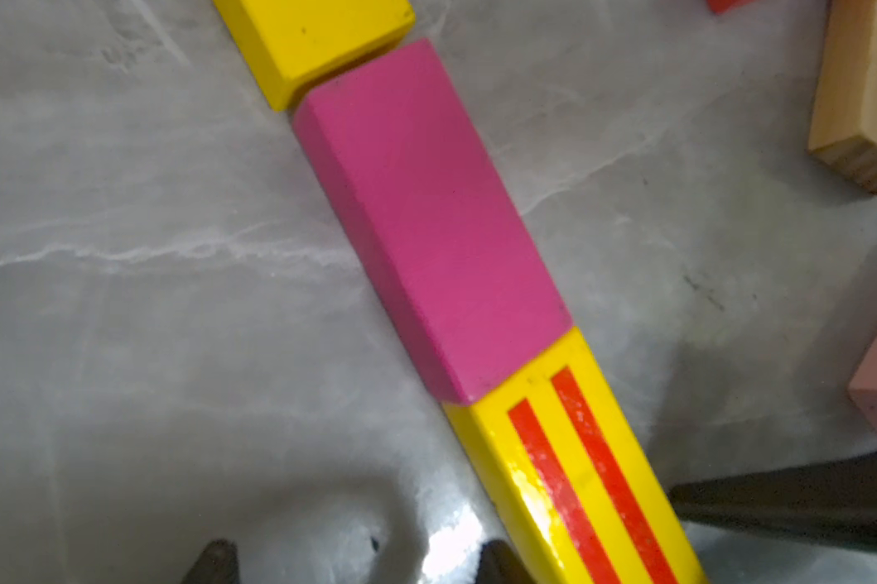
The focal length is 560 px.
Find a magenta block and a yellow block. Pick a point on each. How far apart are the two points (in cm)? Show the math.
Magenta block: pixel (385, 131), depth ≈ 10.3 cm
Yellow block: pixel (551, 442), depth ≈ 10.5 cm
Offset in the image plane ≈ 6.3 cm
Depth offset = 10.5 − 10.3 = 0.2 cm
Total distance = √(offset in the image plane² + depth offset²) = √(6.3² + 0.2²) = 6.3 cm
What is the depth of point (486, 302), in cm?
10.4
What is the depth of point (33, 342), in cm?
9.5
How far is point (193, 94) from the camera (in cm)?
10.8
